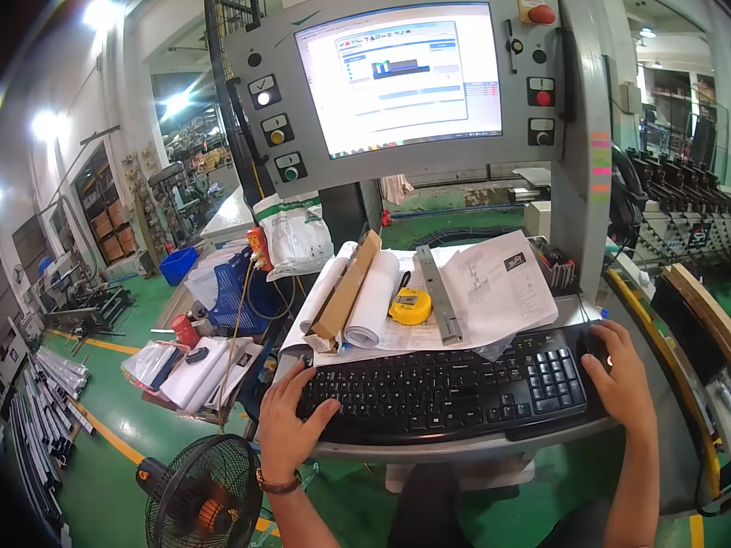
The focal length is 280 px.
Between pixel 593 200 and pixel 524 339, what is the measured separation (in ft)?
0.983

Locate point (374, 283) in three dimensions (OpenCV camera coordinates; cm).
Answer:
(1.5, 1.6, 49.4)

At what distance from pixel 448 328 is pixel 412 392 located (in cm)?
11.1

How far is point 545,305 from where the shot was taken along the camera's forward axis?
0.321 metres

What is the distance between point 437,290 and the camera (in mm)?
492

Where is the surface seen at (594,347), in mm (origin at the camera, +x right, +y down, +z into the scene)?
(329, 109, 297)

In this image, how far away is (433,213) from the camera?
389.5cm

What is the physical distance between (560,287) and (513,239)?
0.161m

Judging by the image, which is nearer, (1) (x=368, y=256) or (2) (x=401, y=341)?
(2) (x=401, y=341)

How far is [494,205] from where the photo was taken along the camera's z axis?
3859 mm

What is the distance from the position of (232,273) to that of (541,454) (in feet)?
5.230

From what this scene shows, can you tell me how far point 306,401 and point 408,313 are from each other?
21.6 centimetres

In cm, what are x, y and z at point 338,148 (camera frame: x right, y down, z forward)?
(-5.7, -24.5, 51.3)

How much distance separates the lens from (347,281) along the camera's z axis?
478 millimetres

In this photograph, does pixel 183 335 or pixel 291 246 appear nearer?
pixel 291 246

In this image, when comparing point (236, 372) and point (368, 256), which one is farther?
point (236, 372)

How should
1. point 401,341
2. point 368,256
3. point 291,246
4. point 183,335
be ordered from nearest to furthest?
point 401,341 < point 368,256 < point 291,246 < point 183,335

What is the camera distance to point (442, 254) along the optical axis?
2.020 ft

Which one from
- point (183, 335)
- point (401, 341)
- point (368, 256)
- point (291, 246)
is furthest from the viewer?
point (183, 335)

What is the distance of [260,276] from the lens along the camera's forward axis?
1.171 meters

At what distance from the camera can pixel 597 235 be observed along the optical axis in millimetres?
415

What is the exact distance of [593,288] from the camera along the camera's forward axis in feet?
1.510

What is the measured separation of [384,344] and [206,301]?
3.121 feet
